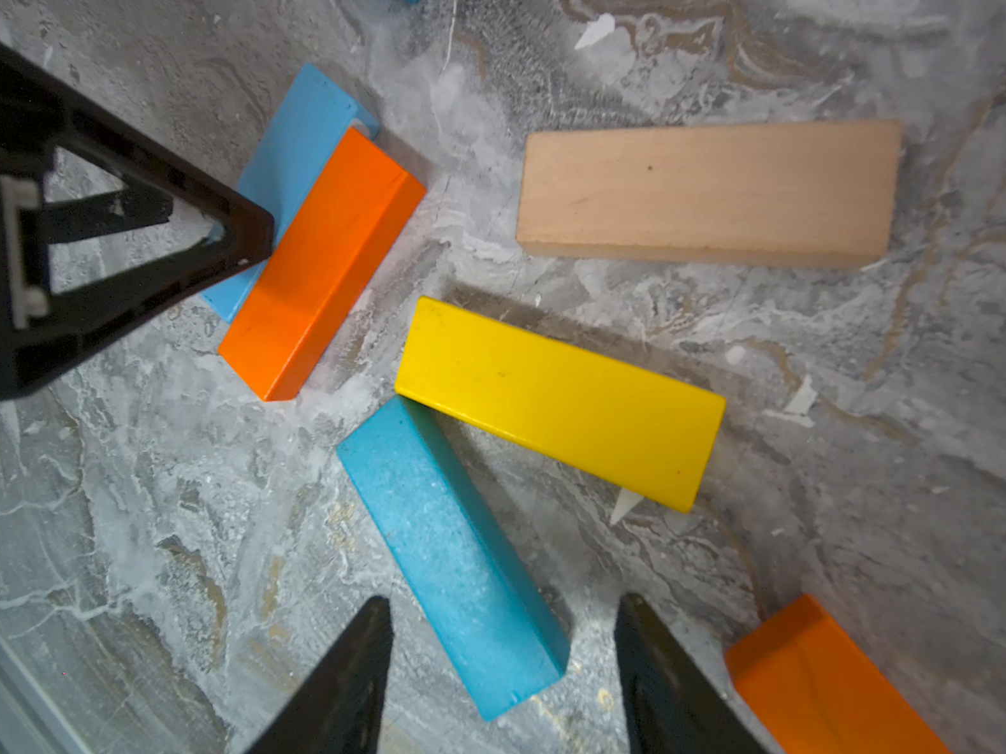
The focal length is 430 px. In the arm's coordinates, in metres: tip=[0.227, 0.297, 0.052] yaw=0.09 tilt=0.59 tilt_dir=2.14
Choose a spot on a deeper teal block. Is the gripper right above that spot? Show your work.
Deeper teal block: pixel (450, 563)
Spot straight below the gripper: (549, 557)
Gap right in the image ≈ -0.027 m
Gap up in the image ≈ 0.000 m
Image right, in the arm's axes = (cos(yaw), sin(yaw)) = (cos(0.09), sin(0.09)) = (0.996, 0.090)
Image up, in the arm's axes = (-sin(yaw), cos(yaw)) = (-0.090, 0.996)
Move = gap right · image right + gap up · image up = -0.027 · (0.996, 0.090) + 0.000 · (-0.090, 0.996) = (-0.027, -0.002) m
Goal = tip + move = (0.227, 0.297) + (-0.027, -0.002) = (0.200, 0.295) m
Distance to move = √((-0.027)² + (-0.002)²) = 0.027 m
Lined up (within 0.02 m)? 0.027 ≥ 0.02, so no
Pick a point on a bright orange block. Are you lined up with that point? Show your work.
Bright orange block: pixel (324, 265)
Spot straight below the gripper: (549, 557)
Gap right in the image ≈ -0.073 m
Gap up in the image ≈ 0.088 m
Image right, in the arm's axes = (cos(yaw), sin(yaw)) = (cos(0.09), sin(0.09)) = (0.996, 0.090)
Image up, in the arm's axes = (-sin(yaw), cos(yaw)) = (-0.090, 0.996)
Move = gap right · image right + gap up · image up = -0.073 · (0.996, 0.090) + 0.088 · (-0.090, 0.996) = (-0.081, 0.081) m
Goal = tip + move = (0.227, 0.297) + (-0.081, 0.081) = (0.146, 0.378) m
Distance to move = √((-0.081)² + 0.081²) = 0.115 m
Lined up (within 0.02 m)? 0.115 ≥ 0.02, so no
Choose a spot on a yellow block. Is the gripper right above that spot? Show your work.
Yellow block: pixel (556, 403)
Spot straight below the gripper: (549, 557)
Gap right in the image ≈ 0.006 m
Gap up in the image ≈ 0.046 m
Image right, in the arm's axes = (cos(yaw), sin(yaw)) = (cos(0.09), sin(0.09)) = (0.996, 0.090)
Image up, in the arm's axes = (-sin(yaw), cos(yaw)) = (-0.090, 0.996)
Move = gap right · image right + gap up · image up = 0.006 · (0.996, 0.090) + 0.046 · (-0.090, 0.996) = (0.002, 0.046) m
Goal = tip + move = (0.227, 0.297) + (0.002, 0.046) = (0.229, 0.343) m
Distance to move = √(0.002² + 0.046²) = 0.046 m
Lined up (within 0.02 m)? 0.046 ≥ 0.02, so no
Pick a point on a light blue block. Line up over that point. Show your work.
Light blue block: pixel (292, 152)
Spot straight below the gripper: (549, 557)
Gap right in the image ≈ -0.086 m
Gap up in the image ≈ 0.126 m
Image right, in the arm's axes = (cos(yaw), sin(yaw)) = (cos(0.09), sin(0.09)) = (0.996, 0.090)
Image up, in the arm's axes = (-sin(yaw), cos(yaw)) = (-0.090, 0.996)
Move = gap right · image right + gap up · image up = -0.086 · (0.996, 0.090) + 0.126 · (-0.090, 0.996) = (-0.097, 0.118) m
Goal = tip + move = (0.227, 0.297) + (-0.097, 0.118) = (0.130, 0.415) m
Distance to move = √((-0.097)² + 0.118²) = 0.153 m
Lined up before moving (within 0.02 m)? 0.153 ≥ 0.02, so no
